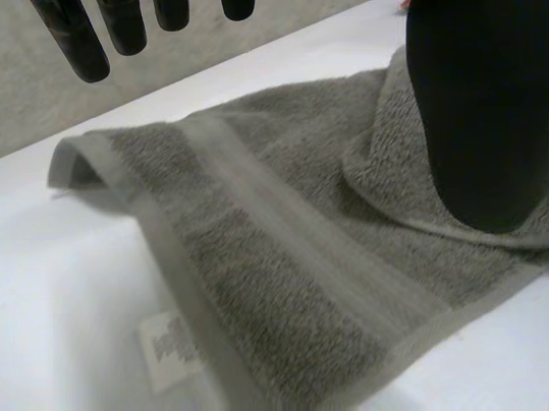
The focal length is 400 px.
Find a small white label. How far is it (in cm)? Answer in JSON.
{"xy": [167, 348], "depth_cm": 20.9}
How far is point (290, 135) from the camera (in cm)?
32.6
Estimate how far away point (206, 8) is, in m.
0.707
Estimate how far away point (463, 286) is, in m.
0.203
